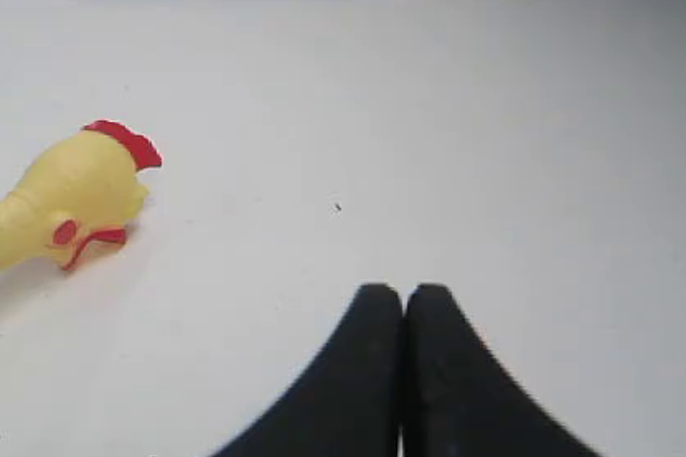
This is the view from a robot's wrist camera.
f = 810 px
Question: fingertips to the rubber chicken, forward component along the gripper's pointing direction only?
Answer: 0.248 m

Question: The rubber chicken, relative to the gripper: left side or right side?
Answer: Left

